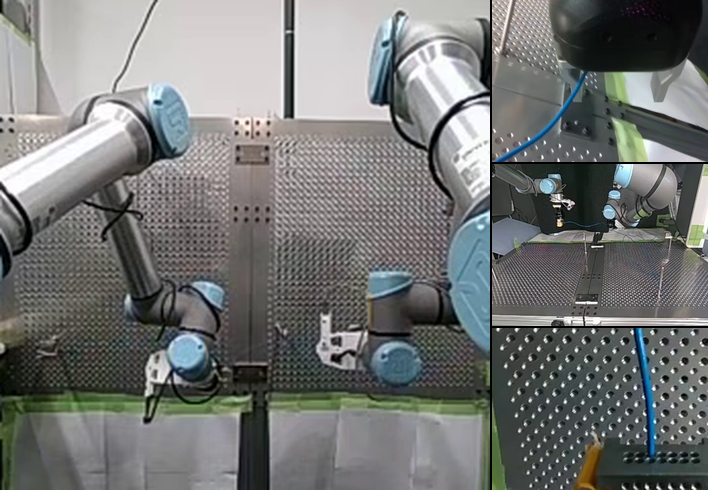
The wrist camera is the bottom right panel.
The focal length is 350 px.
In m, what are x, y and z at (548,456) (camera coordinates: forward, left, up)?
(0.447, 0.062, -0.057)

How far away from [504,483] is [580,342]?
0.222 m

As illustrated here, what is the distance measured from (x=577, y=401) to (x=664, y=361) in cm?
10.8

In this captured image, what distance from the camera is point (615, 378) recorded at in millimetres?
380

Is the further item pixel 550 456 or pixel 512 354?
pixel 550 456

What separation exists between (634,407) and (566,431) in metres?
0.087

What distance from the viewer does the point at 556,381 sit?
0.399m

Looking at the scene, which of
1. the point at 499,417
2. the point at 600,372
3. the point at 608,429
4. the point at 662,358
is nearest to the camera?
the point at 662,358

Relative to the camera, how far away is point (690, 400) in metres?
0.370

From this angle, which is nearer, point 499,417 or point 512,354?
point 512,354

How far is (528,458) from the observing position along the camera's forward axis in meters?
0.459

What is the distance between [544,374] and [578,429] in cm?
7.3

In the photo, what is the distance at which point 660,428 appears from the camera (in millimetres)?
393

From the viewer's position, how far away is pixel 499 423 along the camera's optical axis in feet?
1.451

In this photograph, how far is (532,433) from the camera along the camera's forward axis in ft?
1.435

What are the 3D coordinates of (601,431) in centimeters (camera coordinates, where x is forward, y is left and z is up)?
(41.4, -0.1, -2.6)

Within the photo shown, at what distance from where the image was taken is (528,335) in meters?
0.385

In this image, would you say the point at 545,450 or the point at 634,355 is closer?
the point at 634,355

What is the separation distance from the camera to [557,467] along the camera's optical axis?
45.1cm

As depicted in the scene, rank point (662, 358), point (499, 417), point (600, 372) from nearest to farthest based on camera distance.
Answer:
1. point (662, 358)
2. point (600, 372)
3. point (499, 417)

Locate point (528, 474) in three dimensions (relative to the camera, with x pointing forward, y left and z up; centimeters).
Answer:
(46.8, 8.9, -8.2)

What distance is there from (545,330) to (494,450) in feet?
0.564
